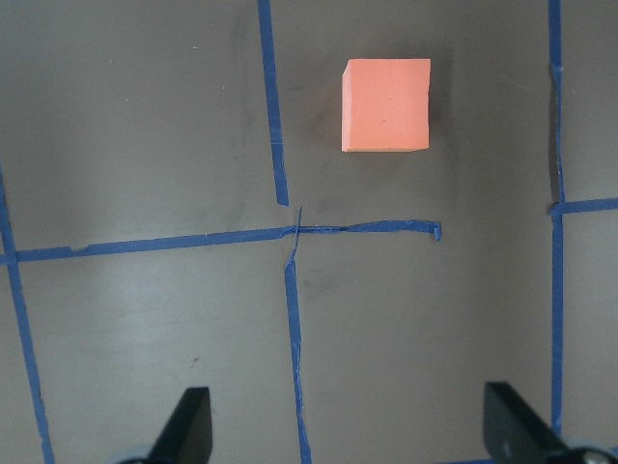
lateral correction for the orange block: Right
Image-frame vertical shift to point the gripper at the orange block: Up
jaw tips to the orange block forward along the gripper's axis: 6.9 in
